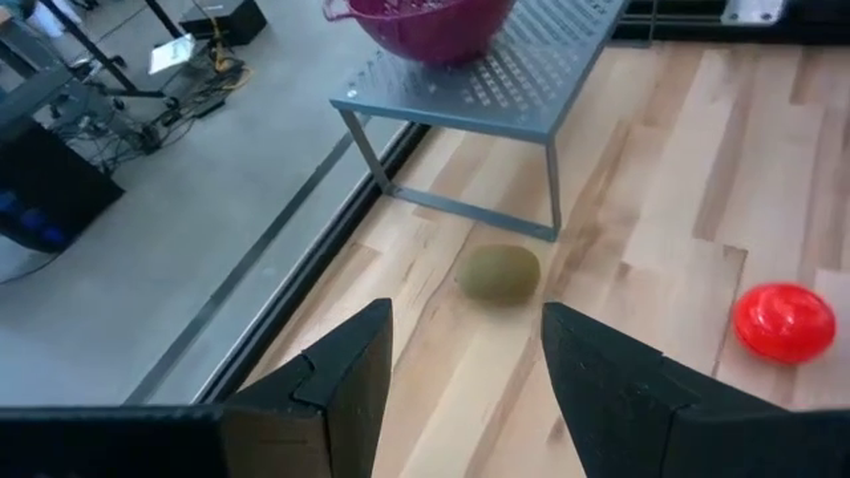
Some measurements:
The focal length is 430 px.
**Horizontally, is the kiwi to the left or right of the gripper in the frame? Format: JSON**
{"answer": "right"}

**Should the gripper move right or left so that it ends up closer to the rack at (531,80)? Format: JSON**
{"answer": "right"}

**To land on the kiwi, should the rack at (531,80) move up or down on screen? Format: JSON**
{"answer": "down"}

**Does a 59 cm forward stroke of the gripper carry the fingertips past the rack at (531,80)? Format: JSON**
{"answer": true}

